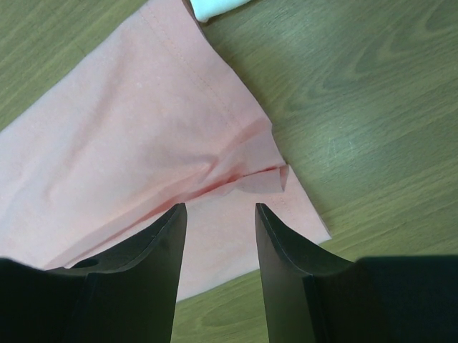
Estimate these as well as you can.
### Does the pink cloth at 152,126 appear on the left or right relative to the tool tip?
Left for the pink cloth at 152,126.

### Estimate depth: the pink cloth at 152,126. Measure in mm.
I'd estimate 207 millimeters.

